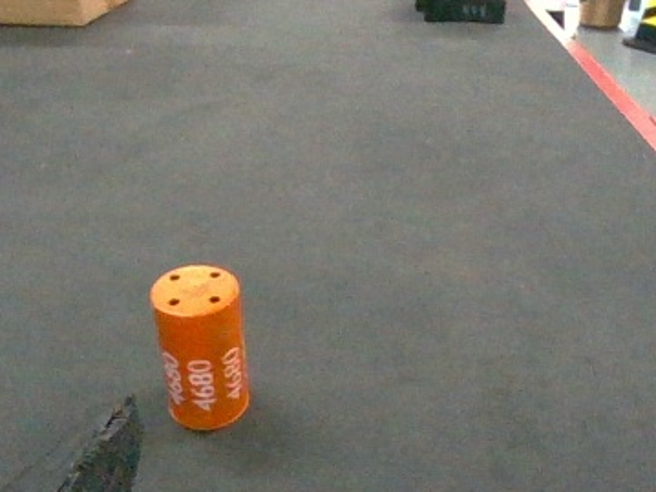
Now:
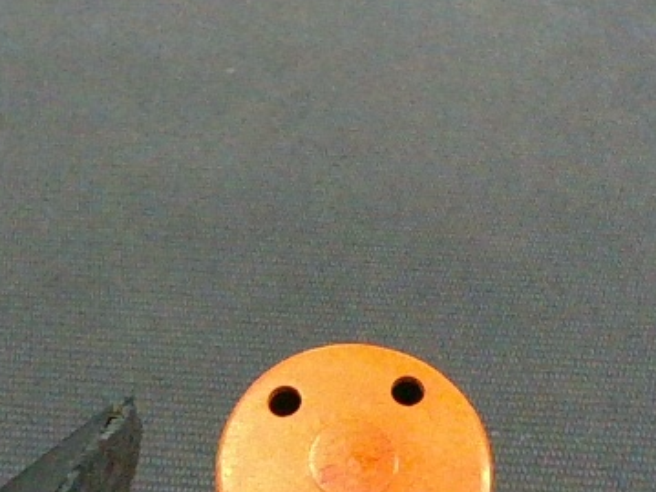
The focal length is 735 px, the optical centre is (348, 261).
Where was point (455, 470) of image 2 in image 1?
[225, 289]
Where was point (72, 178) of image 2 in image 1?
[83, 266]
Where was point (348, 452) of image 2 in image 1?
[192, 286]
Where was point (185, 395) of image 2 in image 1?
[138, 342]
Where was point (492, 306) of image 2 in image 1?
[285, 310]
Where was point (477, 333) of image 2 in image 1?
[276, 320]
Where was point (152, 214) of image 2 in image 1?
[125, 280]
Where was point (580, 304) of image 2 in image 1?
[327, 309]
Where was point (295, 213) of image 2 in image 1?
hidden
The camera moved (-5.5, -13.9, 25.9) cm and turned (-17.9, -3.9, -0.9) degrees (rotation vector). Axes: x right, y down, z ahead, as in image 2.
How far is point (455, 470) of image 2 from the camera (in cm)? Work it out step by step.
In image 1: (225, 289)
Lens distortion: small
With the camera's turn undone = (225, 289) rotated by (17.9, 3.9, 0.9) degrees = (274, 53)
Parallax in y = 53 - 470 = -417 px
Pixels from centre = 53 - 261 = -208 px
Depth = (focal length · move down - pixels from centre · move ahead) / parallax = (735 · (-13.9) - (-208) · 25.9) / (-417) = (-10216.5 - (-5387.2)) / (-417) = -4829.3 / (-417) = 11.6 cm
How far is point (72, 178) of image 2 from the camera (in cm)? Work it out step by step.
In image 1: (83, 266)
Lens distortion: small
With the camera's turn undone = (83, 266) rotated by (17.9, 3.9, 0.9) degrees = (129, 28)
Parallax in y = 28 - 178 = -150 px
Pixels from centre = 28 - 261 = -233 px
Depth = (focal length · move down - pixels from centre · move ahead) / parallax = (735 · (-13.9) - (-233) · 25.9) / (-150) = (-10216.5 - (-6034.7)) / (-150) = -4181.8 / (-150) = 27.9 cm
